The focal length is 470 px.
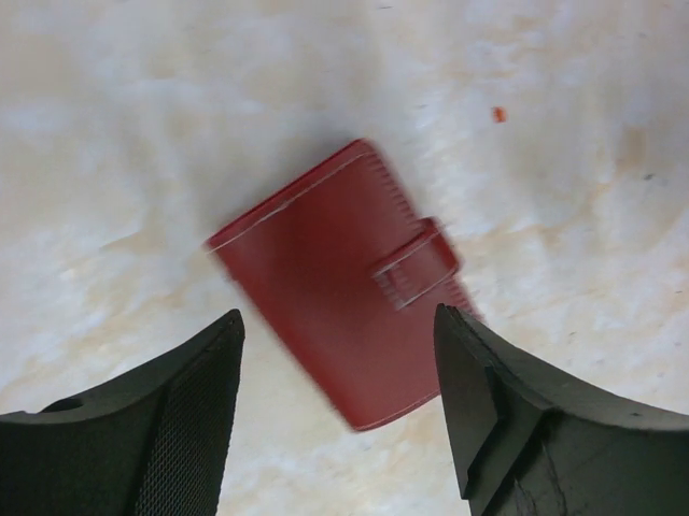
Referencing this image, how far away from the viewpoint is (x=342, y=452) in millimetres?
222

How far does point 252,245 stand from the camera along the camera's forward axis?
175mm

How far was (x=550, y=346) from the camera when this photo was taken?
0.225 m

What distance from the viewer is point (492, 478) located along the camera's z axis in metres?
0.096

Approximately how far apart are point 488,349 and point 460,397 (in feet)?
0.054

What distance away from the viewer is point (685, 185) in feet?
0.707

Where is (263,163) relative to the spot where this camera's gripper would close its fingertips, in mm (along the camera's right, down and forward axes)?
(-33, -57, 36)

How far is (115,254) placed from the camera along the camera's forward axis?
18.5 cm

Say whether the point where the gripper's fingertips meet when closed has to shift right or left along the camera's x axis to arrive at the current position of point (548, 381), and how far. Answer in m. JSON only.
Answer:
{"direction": "right", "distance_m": 0.042}

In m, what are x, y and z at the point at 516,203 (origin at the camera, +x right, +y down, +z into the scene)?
(0.076, -0.024, 0.205)

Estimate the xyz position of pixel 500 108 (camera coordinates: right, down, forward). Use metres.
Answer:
(0.065, -0.063, 0.194)

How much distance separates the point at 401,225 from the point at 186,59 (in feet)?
0.331

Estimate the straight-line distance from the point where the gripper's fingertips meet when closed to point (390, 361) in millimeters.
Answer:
50

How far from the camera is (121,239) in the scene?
0.184 metres

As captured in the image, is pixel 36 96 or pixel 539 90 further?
pixel 539 90

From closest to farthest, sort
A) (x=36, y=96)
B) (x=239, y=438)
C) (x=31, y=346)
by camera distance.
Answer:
(x=36, y=96) → (x=31, y=346) → (x=239, y=438)

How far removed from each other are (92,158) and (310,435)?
0.151 metres

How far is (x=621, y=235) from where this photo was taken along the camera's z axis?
21.7cm

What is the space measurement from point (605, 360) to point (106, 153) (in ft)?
0.810

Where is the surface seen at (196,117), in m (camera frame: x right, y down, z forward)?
(-0.057, -0.054, 0.178)

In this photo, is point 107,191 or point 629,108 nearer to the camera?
point 107,191

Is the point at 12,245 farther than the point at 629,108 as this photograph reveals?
No

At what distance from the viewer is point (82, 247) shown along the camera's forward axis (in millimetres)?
183

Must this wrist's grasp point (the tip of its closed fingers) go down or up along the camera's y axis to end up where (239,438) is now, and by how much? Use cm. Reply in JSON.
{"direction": "down", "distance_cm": 6.3}

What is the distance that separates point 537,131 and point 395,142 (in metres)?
0.063

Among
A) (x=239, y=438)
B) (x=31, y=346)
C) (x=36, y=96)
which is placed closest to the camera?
(x=36, y=96)

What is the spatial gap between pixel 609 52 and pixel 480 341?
0.153m
